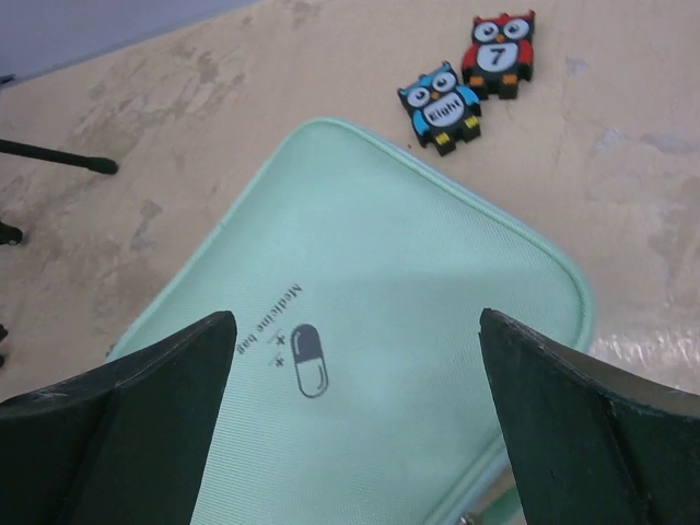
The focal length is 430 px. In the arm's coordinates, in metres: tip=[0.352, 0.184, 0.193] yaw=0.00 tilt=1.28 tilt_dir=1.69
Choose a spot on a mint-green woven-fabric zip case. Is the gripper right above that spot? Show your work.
Mint-green woven-fabric zip case: at (356, 265)
Spot straight below the gripper: (413, 356)
Gap right in the picture ~ -0.028 m
Gap up in the picture ~ 0.051 m
Picture right, in the arm's axes = (cos(yaw), sin(yaw)) = (cos(0.00), sin(0.00)) = (1.000, 0.000)
Picture up, in the arm's axes = (-sin(yaw), cos(yaw)) = (0.000, 1.000)
Move = gap right * picture right + gap up * picture up = -0.028 * (1.000, 0.000) + 0.051 * (0.000, 1.000) = (-0.028, 0.051) m
Target = tip + move = (0.352, 0.184) + (-0.028, 0.051) = (0.324, 0.235) m
Length of the move = sqrt((-0.028)**2 + 0.051**2) = 0.058 m
Lined up (within 0.02 m)? 0.058 >= 0.02, so no
